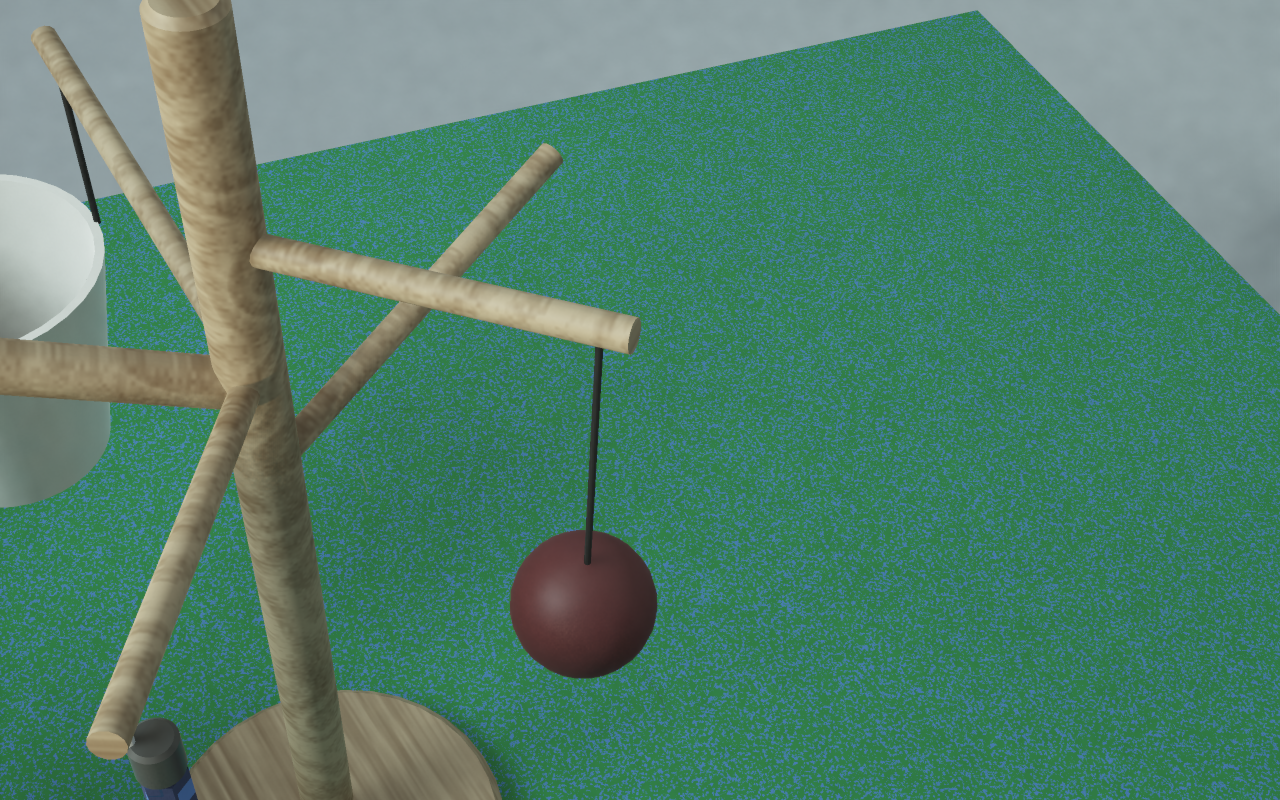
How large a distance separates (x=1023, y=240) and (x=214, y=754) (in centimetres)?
50.6

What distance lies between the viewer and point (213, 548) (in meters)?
0.687

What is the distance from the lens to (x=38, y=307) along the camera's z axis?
1.792 feet

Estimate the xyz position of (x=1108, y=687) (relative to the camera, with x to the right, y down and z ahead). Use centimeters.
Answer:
(19.9, 12.2, 66.4)

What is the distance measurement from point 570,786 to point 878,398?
0.855ft

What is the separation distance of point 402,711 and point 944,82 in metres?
0.540

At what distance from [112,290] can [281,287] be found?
0.084m

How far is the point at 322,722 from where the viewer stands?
1.680ft

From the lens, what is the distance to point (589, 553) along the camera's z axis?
40.4 centimetres

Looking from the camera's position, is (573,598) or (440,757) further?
(440,757)

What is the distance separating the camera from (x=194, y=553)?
0.344m

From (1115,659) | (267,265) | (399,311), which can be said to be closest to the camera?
(267,265)

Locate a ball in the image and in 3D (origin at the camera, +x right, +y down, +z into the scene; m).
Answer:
[583, 605], at (-0.015, 0.053, 0.404)

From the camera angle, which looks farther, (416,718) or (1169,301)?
(1169,301)

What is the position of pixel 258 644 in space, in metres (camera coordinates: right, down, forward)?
(-0.159, 0.102, 0.654)

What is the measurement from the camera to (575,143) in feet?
2.935

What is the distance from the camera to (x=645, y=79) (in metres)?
2.049

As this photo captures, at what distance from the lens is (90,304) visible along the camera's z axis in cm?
48.7
